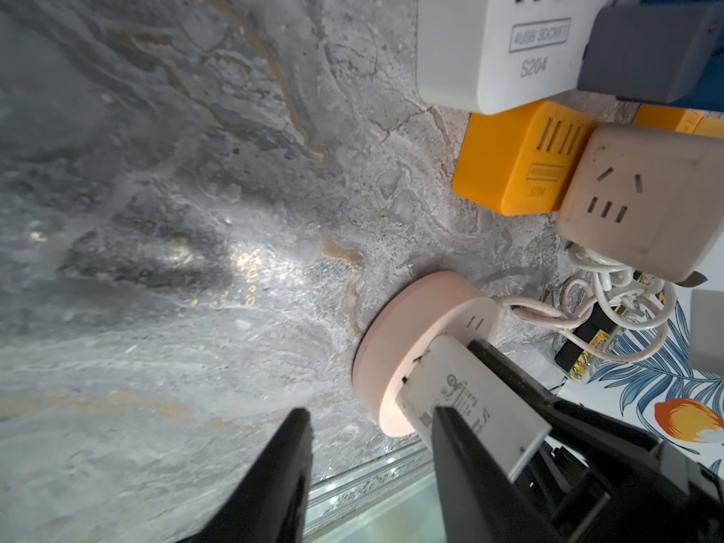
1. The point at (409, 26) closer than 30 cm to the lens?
yes
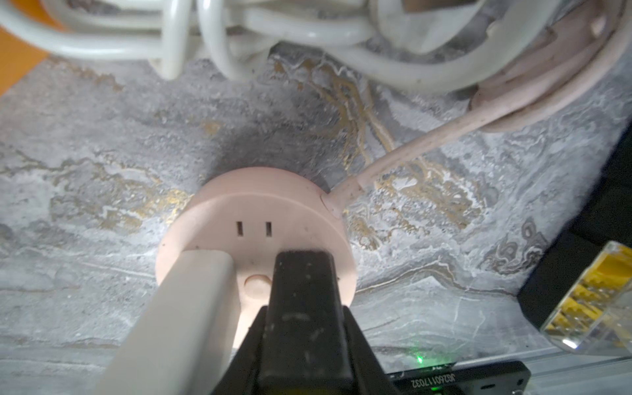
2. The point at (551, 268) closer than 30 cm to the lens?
yes
